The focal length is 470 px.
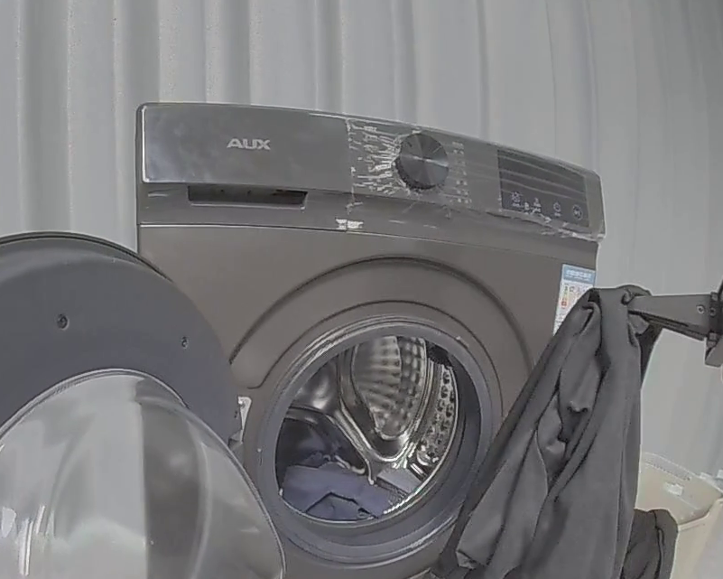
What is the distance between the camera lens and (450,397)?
67.7 cm

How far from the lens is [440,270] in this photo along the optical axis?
0.581m

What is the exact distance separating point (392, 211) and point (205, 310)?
0.227 meters

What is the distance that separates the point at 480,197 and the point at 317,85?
59.3 centimetres

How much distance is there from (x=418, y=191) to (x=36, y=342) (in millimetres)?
432

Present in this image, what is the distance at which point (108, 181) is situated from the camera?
2.915 ft

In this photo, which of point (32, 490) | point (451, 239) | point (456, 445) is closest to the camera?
point (32, 490)

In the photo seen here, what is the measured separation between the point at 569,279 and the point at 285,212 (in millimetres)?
390

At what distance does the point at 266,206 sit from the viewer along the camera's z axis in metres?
0.488

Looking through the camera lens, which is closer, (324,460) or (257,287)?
(257,287)

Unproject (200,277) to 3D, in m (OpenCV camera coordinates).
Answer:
(-0.159, -0.016, 0.467)

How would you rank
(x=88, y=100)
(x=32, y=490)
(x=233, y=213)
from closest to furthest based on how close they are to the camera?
(x=32, y=490) < (x=233, y=213) < (x=88, y=100)

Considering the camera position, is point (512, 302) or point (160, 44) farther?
point (160, 44)

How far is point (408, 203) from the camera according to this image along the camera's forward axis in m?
0.546

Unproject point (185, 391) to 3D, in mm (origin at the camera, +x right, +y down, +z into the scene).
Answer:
(-136, 78, 347)

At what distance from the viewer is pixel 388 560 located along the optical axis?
1.952 ft

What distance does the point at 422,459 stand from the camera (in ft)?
2.411

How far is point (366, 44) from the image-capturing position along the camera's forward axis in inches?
43.62

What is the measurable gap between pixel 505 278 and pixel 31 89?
0.916 m

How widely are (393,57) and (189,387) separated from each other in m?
0.987

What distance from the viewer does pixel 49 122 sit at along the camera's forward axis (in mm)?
823

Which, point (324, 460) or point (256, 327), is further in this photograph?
point (324, 460)

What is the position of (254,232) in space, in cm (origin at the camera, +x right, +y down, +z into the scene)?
(-10.6, -6.0, 48.6)
